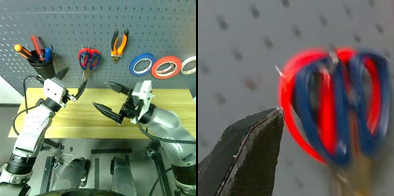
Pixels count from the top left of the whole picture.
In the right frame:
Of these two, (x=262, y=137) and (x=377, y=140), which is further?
(x=377, y=140)

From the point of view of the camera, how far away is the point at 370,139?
0.209 meters

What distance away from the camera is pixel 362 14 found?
0.789 feet

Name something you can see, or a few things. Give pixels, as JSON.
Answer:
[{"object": "blue-handled scissors", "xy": [369, 98]}]

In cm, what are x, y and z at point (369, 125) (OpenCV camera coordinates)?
(5.6, 2.1, 21.9)

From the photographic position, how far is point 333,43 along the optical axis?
239 millimetres

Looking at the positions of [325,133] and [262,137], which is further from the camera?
[325,133]

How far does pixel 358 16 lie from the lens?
24.0cm

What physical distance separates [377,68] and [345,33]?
4.5 cm

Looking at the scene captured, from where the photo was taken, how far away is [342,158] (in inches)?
7.71

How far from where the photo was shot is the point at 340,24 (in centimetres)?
23.7

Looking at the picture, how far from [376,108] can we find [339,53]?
5.6 cm

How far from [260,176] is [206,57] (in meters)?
0.150

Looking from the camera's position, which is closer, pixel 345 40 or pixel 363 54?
pixel 363 54

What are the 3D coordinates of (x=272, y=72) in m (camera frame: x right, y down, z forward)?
(-0.018, -0.020, 0.229)

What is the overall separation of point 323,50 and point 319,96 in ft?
0.166

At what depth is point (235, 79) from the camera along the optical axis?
0.224 metres

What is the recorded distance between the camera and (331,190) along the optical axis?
268mm
